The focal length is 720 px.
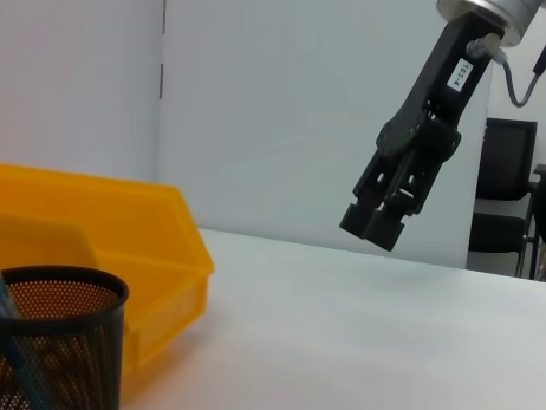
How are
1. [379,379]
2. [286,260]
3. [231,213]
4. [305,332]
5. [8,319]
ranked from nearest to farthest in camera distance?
[8,319], [379,379], [305,332], [286,260], [231,213]

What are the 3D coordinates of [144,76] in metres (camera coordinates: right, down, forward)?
(-0.155, -0.156, 0.877)

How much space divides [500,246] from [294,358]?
2.21 metres

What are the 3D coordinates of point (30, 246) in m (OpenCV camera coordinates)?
(-0.149, 0.025, 0.452)

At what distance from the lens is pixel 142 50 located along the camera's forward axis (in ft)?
2.84

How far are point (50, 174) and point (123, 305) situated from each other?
24.9 cm

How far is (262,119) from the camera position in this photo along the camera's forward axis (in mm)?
887

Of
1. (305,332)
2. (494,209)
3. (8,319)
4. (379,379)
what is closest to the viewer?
(8,319)

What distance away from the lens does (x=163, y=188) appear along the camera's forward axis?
1.855 ft

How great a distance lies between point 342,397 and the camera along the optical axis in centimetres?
50.7

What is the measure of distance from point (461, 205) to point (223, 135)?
30.4cm

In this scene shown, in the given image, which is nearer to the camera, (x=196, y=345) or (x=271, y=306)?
(x=196, y=345)

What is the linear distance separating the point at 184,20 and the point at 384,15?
249 mm

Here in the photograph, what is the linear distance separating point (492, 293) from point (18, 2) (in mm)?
539

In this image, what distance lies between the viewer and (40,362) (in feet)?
1.13

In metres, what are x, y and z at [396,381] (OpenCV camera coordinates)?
(0.092, 0.131, 0.538)

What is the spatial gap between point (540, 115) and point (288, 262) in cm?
223.7

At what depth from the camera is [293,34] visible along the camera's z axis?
857 mm

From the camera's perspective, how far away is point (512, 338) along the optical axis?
63.8cm

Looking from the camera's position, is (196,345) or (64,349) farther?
(196,345)

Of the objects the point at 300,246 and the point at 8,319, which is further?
the point at 300,246

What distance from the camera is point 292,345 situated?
23.21 inches

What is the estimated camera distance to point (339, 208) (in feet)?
2.88
